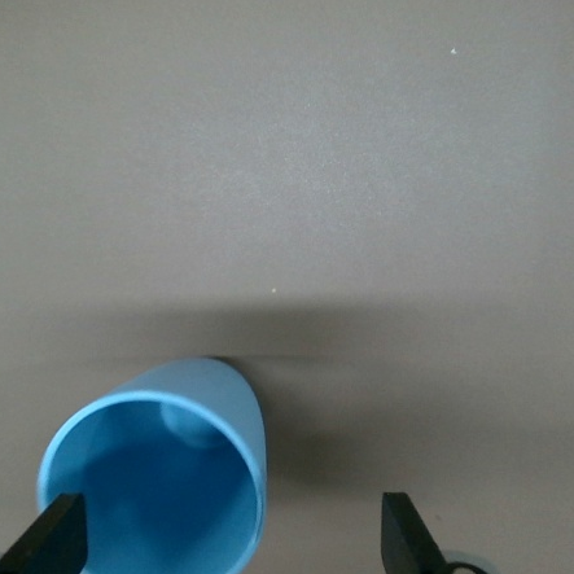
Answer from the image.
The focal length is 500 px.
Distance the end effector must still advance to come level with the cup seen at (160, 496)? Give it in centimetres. 6.6 cm.
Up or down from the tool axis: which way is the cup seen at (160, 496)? In the end effector's frame, pointing straight at the cup seen at (160, 496) requires the gripper to move down.
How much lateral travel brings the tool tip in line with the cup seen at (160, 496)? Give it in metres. Roughly 0.040 m to the left for the cup seen at (160, 496).
